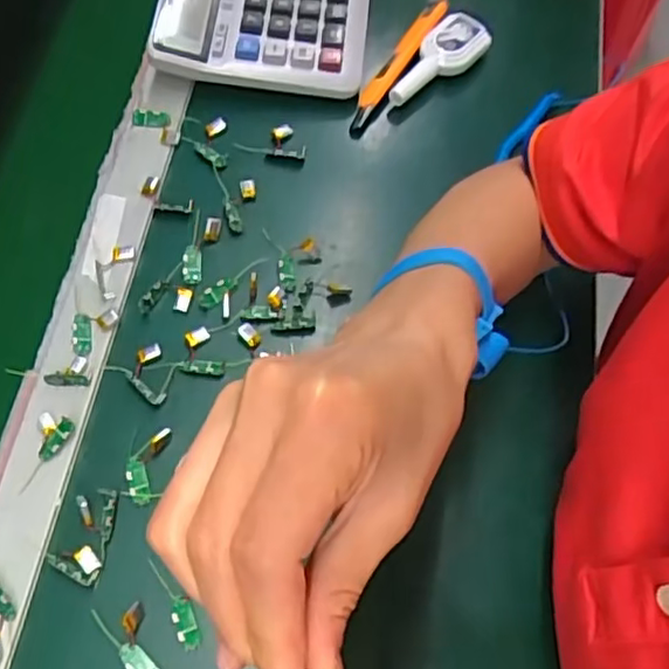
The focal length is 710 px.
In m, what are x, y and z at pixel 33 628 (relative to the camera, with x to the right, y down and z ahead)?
(-0.164, 0.161, 0.373)

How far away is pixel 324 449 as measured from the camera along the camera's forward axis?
7.33 inches

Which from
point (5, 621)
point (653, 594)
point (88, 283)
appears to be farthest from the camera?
point (88, 283)

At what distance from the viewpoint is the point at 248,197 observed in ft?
1.617

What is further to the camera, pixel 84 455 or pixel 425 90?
pixel 425 90

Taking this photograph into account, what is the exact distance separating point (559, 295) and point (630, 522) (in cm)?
17.3

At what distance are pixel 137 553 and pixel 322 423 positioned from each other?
0.253 metres

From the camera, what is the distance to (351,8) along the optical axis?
538mm

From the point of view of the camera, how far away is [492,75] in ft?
1.830

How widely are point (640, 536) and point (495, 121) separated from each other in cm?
33.3

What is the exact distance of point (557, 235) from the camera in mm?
373

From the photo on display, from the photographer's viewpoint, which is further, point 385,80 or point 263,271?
point 385,80

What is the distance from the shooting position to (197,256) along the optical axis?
1.550ft

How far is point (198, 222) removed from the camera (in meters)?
0.481

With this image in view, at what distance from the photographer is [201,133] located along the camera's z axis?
0.514m

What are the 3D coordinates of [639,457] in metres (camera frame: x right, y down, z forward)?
(0.126, 0.052, 0.313)

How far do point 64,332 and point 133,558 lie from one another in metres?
0.152

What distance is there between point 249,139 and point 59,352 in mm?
205

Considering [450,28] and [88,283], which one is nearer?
[88,283]

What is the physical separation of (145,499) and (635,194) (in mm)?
297

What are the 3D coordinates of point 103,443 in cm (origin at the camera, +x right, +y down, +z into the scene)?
(-14.0, 6.6, 41.8)

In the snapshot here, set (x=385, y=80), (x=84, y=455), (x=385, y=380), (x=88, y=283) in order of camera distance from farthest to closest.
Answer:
(x=385, y=80) > (x=88, y=283) > (x=84, y=455) > (x=385, y=380)

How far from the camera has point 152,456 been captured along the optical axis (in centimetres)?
41.3
